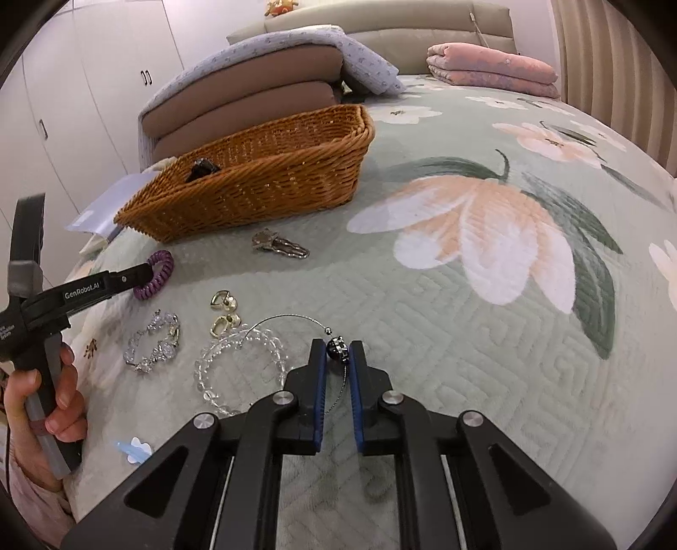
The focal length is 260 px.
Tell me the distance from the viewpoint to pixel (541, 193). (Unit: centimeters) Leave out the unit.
18.4
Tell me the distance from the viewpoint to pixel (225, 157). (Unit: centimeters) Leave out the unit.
32.1
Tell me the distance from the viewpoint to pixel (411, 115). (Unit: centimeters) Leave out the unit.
42.1
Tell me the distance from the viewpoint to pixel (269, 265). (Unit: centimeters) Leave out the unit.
18.7
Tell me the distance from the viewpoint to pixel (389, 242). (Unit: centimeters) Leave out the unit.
17.6
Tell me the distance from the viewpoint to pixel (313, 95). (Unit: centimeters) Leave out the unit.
53.6
